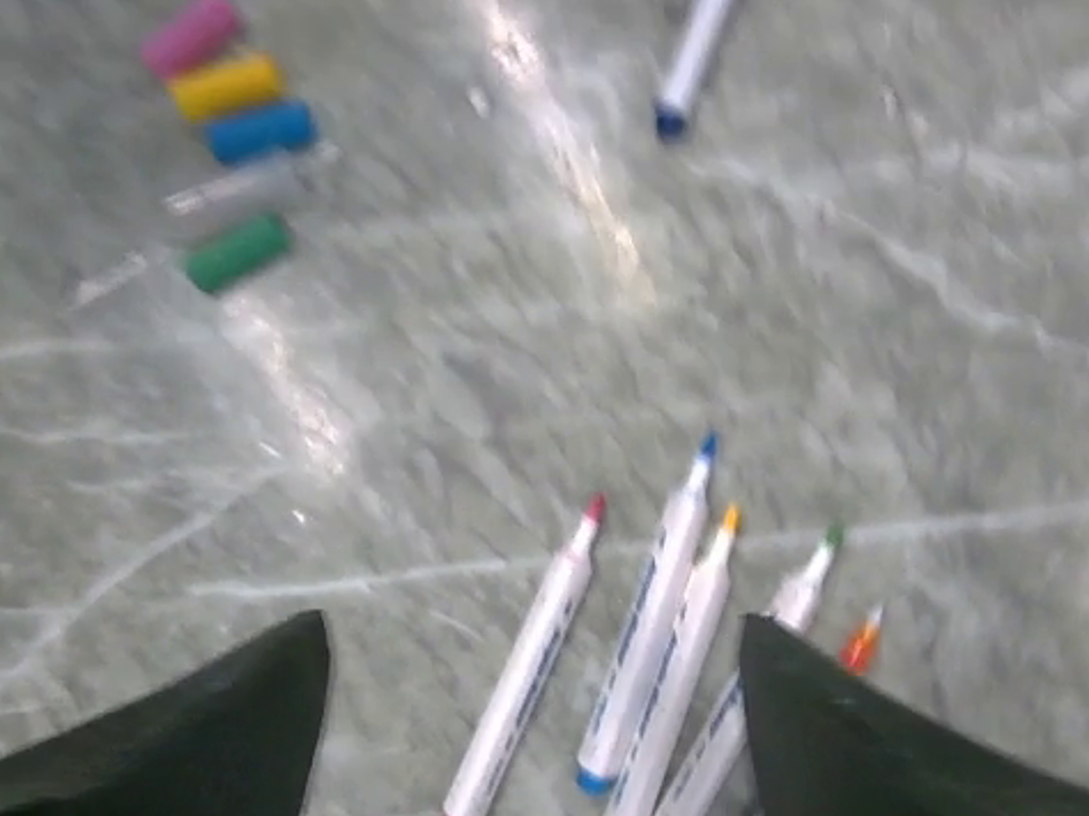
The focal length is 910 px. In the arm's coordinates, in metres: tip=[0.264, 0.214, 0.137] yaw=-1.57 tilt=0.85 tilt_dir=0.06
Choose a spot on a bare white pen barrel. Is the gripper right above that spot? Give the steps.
Bare white pen barrel: pixel (690, 58)
Going straight down, the gripper lands at: (575, 573)
Error right in the picture ≈ 0.033 m
Error up in the picture ≈ 0.149 m
Picture right, in the arm's axes = (cos(yaw), sin(yaw)) = (cos(-1.57), sin(-1.57)) = (0.001, -1.000)
Picture up, in the arm's axes = (-sin(yaw), cos(yaw)) = (1.000, 0.001)
Move = error right · picture right + error up · picture up = 0.033 · (0.001, -1.000) + 0.149 · (1.000, 0.001) = (0.149, -0.033) m
Goal = tip + move = (0.264, 0.214) + (0.149, -0.033) = (0.413, 0.181) m
Distance to move = √(0.149² + (-0.033)²) = 0.153 m
Lined up (within 0.02 m)? 0.153 ≥ 0.02, so no
